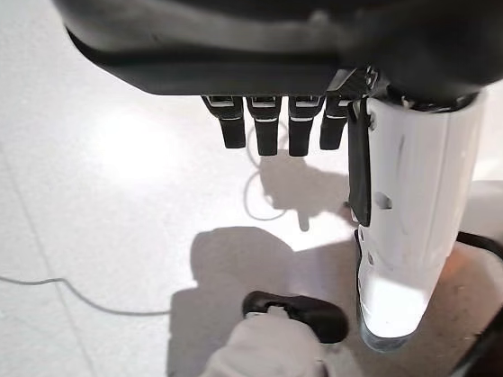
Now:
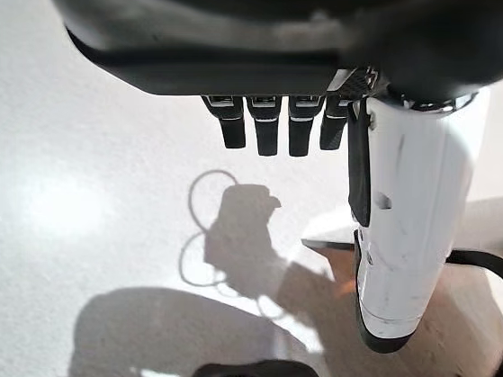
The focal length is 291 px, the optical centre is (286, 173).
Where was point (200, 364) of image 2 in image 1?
[250, 290]
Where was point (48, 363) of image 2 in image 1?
[144, 275]
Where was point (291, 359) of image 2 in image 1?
[323, 299]
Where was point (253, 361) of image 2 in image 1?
[295, 295]
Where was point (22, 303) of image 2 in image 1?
[125, 230]
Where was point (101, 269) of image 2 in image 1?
[179, 210]
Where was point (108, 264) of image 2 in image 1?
[185, 207]
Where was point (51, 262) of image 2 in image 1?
[143, 201]
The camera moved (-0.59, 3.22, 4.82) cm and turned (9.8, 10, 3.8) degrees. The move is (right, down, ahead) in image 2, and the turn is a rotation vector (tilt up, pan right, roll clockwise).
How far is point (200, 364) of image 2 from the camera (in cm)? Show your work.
Same point in image 1: (250, 290)
Lens distortion: small
Corrected for the turn = (250, 290) rotated by (-9.8, -10, -3.8) degrees = (202, 363)
Shift in x = 202 − 200 = 2 px, too small to triangulate
Estimated depth ≈ 41.9 cm
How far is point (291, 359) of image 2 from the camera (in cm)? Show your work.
Same point in image 1: (323, 299)
Lens distortion: small
Corrected for the turn = (323, 299) rotated by (-9.8, -10, -3.8) degrees = (284, 361)
Shift in x = 284 − 291 = -7 px, too small to triangulate
Estimated depth ≈ 44.3 cm
